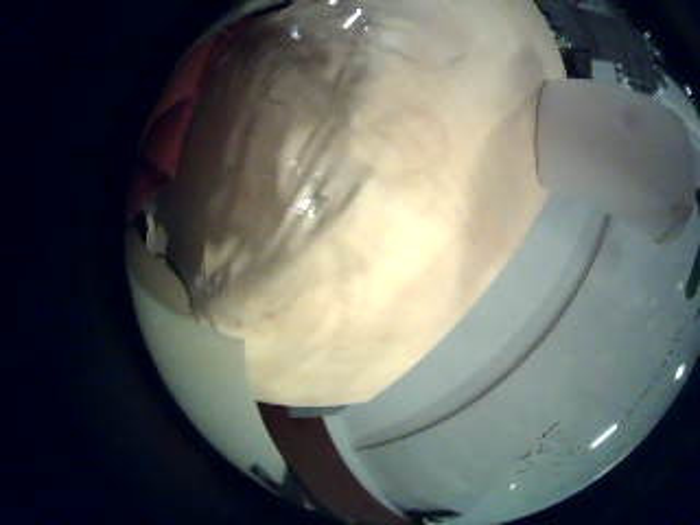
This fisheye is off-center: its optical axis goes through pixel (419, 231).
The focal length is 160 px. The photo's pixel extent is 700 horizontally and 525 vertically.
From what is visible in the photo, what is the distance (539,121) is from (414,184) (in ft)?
0.567

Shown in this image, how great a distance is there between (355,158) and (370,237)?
0.047 meters

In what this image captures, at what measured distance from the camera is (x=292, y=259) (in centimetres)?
7.7

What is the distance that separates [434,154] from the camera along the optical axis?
98 millimetres

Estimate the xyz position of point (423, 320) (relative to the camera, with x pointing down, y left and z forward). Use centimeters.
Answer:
(10.7, -0.3, 18.1)

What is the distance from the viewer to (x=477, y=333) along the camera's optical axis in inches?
22.73

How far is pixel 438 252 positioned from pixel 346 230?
8.0 cm

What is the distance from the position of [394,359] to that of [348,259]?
195 mm

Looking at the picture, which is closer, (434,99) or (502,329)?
(434,99)

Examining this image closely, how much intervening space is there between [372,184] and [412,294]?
10.5 cm

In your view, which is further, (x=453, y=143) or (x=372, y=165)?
(x=453, y=143)

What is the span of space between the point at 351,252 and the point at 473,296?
0.199 metres

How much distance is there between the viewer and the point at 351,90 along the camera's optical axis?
0.059 metres

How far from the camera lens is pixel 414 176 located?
9.8 centimetres

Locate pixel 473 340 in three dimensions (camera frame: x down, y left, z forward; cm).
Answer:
(44.4, -21.6, 57.4)

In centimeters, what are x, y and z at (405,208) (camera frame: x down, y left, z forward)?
(-1.4, 0.9, 10.5)

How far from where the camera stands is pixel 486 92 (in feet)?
0.315

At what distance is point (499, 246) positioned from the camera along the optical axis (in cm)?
20.4

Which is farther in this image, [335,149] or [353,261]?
[353,261]

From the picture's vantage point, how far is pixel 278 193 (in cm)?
6.2

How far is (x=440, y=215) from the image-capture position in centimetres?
12.4

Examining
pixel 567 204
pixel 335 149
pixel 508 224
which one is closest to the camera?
pixel 335 149

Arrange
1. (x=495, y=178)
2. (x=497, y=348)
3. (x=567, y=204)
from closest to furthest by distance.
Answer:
1. (x=495, y=178)
2. (x=497, y=348)
3. (x=567, y=204)
